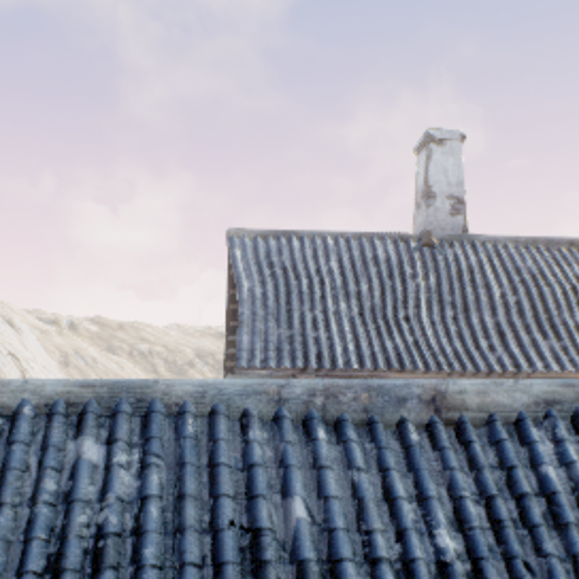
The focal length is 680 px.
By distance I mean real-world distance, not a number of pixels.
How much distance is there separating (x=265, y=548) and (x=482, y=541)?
1147 millimetres

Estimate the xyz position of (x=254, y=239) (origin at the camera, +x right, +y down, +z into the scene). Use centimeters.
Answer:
(-73, -90, 1443)

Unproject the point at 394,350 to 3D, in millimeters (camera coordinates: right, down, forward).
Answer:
(1892, 1170, 12270)

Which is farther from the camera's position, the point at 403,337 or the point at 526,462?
the point at 403,337

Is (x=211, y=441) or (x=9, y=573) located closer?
(x=9, y=573)

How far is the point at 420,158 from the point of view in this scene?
1609 centimetres

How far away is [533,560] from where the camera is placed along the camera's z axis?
3394mm

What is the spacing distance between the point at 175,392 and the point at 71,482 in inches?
30.9

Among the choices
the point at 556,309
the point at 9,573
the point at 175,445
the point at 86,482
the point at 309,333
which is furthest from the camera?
the point at 556,309

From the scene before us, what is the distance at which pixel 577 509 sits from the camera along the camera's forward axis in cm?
365

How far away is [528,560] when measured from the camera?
3.39 metres

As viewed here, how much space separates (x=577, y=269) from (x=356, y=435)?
40.6ft

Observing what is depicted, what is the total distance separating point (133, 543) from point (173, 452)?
1.92 ft

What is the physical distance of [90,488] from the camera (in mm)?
3433

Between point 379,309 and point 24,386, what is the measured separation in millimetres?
9991

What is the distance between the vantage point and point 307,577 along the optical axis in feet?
10.3

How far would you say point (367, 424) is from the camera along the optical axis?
3.99 m

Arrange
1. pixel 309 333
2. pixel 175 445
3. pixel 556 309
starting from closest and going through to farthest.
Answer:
pixel 175 445 < pixel 309 333 < pixel 556 309

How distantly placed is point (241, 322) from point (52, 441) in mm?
8787

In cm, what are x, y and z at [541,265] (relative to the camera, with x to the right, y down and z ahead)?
(530, -39, 1470)

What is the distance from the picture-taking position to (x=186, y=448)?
3.65 m

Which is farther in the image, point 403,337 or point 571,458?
point 403,337

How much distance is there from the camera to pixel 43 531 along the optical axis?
127 inches
